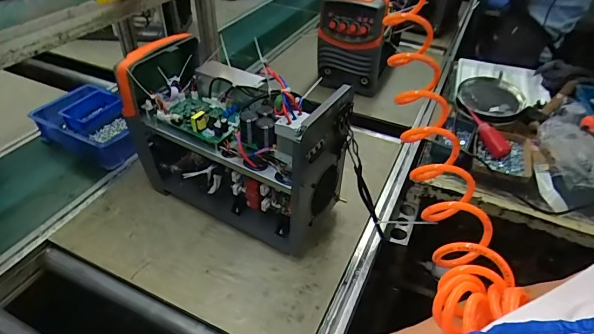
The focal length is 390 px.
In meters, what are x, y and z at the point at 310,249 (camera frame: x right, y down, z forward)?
(0.028, 0.174, 0.822)

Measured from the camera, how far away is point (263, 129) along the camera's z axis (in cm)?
69.6

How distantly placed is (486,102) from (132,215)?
106.2cm

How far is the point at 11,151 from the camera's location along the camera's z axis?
107.1cm

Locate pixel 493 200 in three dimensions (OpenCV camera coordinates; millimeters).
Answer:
(483, 82, 960)

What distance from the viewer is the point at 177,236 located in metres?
0.854

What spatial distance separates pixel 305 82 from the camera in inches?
56.49

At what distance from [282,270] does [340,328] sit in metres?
0.158

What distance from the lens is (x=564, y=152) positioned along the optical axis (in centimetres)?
106.7

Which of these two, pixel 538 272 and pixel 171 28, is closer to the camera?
pixel 538 272

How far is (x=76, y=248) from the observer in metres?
0.816

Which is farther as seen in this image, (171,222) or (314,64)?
(314,64)

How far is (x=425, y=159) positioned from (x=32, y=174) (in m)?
1.052

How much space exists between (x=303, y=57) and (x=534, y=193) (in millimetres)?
798

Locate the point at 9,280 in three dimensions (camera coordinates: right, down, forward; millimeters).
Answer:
(-582, 229, 790)

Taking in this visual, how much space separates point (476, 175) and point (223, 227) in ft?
2.088

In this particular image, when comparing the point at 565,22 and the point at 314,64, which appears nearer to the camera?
the point at 314,64

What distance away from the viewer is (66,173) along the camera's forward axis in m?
1.017

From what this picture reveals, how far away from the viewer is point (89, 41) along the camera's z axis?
4.985 ft

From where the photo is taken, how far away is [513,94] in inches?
49.65

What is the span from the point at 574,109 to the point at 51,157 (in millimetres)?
1540

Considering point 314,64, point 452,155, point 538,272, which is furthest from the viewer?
point 314,64

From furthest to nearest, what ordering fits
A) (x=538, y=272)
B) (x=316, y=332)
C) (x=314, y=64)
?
1. (x=314, y=64)
2. (x=538, y=272)
3. (x=316, y=332)
